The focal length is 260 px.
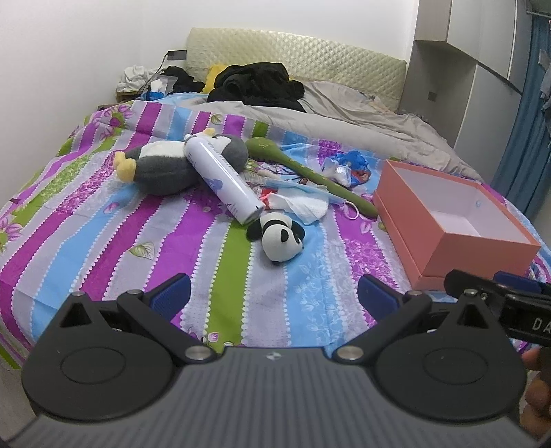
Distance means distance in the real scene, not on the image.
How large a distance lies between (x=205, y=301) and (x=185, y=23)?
239.6 cm

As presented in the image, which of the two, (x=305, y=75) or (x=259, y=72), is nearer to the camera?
(x=259, y=72)

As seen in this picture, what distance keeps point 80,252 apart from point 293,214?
44.2 cm

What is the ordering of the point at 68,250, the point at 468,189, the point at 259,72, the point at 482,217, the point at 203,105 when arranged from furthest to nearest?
the point at 259,72
the point at 203,105
the point at 468,189
the point at 482,217
the point at 68,250

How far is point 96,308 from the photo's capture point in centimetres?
7.0

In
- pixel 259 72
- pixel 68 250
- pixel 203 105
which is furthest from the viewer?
pixel 259 72

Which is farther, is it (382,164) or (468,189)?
(382,164)

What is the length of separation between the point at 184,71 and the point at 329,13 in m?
1.336

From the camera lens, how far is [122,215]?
47.0 centimetres

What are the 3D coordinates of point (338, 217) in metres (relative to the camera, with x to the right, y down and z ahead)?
(0.144, 0.003, 0.578)

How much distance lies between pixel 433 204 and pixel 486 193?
0.597ft

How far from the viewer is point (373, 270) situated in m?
0.434

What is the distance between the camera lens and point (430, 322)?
3.05 inches

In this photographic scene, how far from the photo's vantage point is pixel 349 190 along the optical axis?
0.641 metres

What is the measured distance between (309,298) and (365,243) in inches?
8.11

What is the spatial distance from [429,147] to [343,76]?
4.191 ft

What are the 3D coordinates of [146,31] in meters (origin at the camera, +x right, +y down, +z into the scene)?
(-1.192, -1.710, 1.699)

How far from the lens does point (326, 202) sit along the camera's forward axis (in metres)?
0.589

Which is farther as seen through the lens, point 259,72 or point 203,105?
point 259,72

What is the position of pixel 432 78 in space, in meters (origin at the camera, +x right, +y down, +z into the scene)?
(1.504, -1.320, 1.871)

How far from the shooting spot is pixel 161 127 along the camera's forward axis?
84.1 centimetres

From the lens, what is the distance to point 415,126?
127.8cm

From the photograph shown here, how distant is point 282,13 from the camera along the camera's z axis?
1.699m
